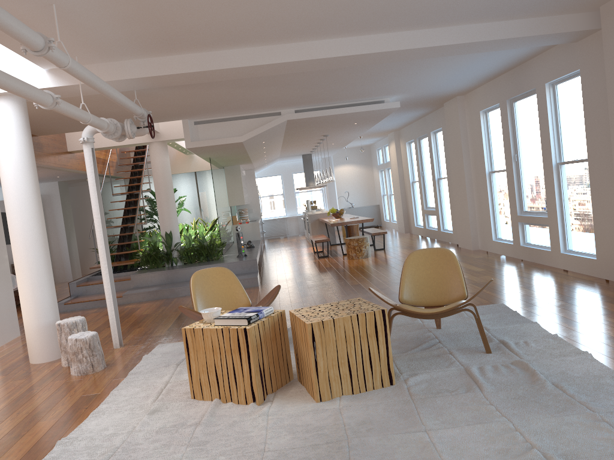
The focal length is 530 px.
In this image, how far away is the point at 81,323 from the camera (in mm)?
5049

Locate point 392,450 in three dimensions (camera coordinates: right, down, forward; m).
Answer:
(0.43, 1.10, 2.65)

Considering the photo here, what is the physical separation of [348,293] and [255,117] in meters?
3.32

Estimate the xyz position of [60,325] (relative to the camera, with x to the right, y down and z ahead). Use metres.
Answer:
(-2.31, 0.90, 4.99)

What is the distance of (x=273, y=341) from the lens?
3667mm

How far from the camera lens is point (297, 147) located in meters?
13.0

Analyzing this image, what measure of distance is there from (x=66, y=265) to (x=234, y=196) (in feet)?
13.9

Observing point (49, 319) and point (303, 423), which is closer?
point (303, 423)

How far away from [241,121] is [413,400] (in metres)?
6.09

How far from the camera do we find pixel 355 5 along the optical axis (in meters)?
4.30

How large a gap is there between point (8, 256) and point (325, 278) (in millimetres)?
8155

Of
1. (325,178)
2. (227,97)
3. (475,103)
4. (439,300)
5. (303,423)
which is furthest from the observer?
(325,178)

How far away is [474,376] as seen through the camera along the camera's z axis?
343cm

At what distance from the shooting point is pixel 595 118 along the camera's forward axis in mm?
5682

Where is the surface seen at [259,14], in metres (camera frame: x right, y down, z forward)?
(-0.38, -1.72, 4.24)

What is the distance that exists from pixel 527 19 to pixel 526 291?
9.21ft

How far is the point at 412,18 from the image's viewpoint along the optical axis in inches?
190

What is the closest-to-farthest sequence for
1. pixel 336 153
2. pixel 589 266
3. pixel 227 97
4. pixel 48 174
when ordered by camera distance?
pixel 589 266, pixel 227 97, pixel 48 174, pixel 336 153

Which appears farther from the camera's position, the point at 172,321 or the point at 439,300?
the point at 172,321

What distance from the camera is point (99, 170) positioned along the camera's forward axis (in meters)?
10.8

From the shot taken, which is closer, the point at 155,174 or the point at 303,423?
the point at 303,423

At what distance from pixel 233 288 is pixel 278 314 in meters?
1.42

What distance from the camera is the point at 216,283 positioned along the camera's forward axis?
5081mm
